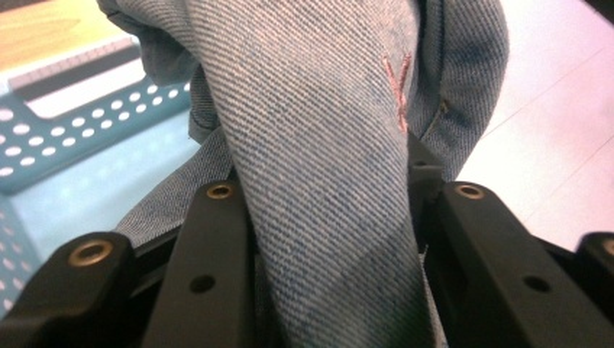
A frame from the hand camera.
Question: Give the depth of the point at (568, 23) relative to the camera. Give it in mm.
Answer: 465

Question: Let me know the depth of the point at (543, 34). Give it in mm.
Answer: 446

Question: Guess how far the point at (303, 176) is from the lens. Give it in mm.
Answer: 69

